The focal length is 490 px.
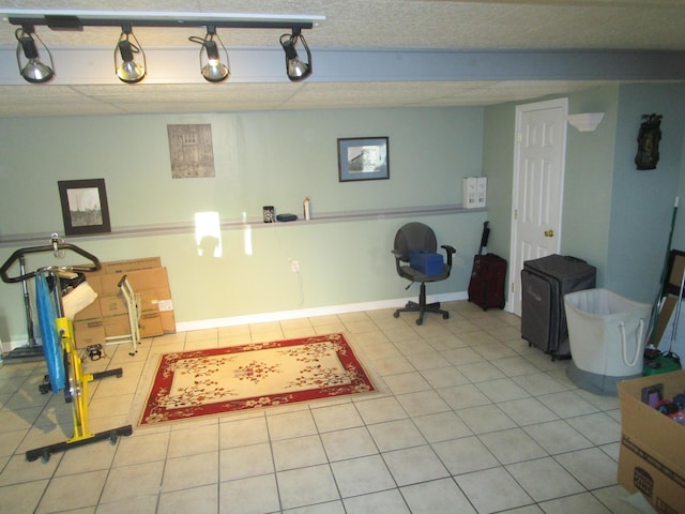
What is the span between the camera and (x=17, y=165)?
4.56m

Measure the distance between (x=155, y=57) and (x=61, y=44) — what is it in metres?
0.44

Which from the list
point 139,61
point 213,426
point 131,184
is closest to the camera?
point 139,61

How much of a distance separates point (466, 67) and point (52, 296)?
294 centimetres

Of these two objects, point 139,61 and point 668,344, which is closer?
point 139,61

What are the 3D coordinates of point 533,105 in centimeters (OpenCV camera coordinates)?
(178, -141, 456)

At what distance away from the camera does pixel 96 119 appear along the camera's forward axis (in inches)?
182

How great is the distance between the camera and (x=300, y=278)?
5.24 m

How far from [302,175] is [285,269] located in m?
1.01

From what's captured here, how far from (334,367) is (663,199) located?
2966 mm

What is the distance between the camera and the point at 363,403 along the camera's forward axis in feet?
11.5

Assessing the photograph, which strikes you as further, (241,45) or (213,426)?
(213,426)

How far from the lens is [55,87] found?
276 centimetres

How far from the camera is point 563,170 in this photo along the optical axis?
4.23 m

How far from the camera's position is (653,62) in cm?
334

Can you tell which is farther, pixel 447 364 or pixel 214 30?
pixel 447 364

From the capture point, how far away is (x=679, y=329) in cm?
383

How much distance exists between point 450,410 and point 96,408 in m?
2.55

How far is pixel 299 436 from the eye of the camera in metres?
3.15

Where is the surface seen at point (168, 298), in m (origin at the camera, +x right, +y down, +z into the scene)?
(-1.73, 0.41, 4.86)

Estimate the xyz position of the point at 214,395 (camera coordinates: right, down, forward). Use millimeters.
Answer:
(-973, 1055, 3719)

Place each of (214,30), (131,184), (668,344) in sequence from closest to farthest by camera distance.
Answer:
1. (214,30)
2. (668,344)
3. (131,184)

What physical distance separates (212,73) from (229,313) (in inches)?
125
